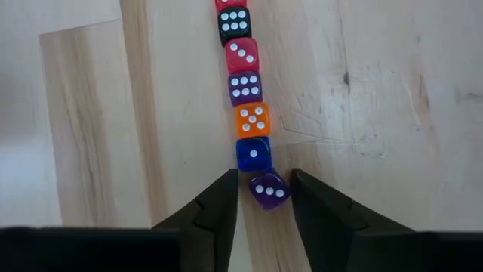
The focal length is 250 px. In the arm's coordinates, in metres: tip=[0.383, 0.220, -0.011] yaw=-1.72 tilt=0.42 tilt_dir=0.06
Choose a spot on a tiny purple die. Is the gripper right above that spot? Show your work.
Tiny purple die: pixel (269, 191)
Going straight down, the gripper lands at: (266, 178)
Offset right in the picture ~ 0.001 m
Offset up in the picture ~ -0.004 m
Picture right, in the arm's axes = (cos(yaw), sin(yaw)) = (cos(-1.72), sin(-1.72)) = (-0.149, -0.989)
Picture up, in the arm's axes = (-sin(yaw), cos(yaw)) = (0.989, -0.149)
Move = offset right * picture right + offset up * picture up = 0.001 * (-0.149, -0.989) + (-0.004) * (0.989, -0.149) = (-0.004, 0.000) m
Target = tip + move = (0.383, 0.220) + (-0.004, 0.000) = (0.379, 0.220) m
Distance to move = sqrt((-0.004)**2 + 0.000**2) = 0.004 m
Lined up (within 0.02 m)? 0.004 < 0.02, so yes
